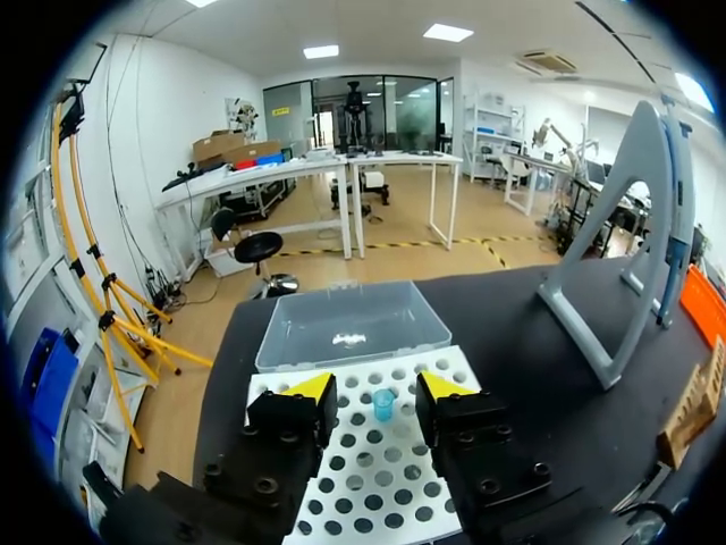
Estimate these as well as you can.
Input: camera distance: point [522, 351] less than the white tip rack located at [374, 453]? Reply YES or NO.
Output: NO.
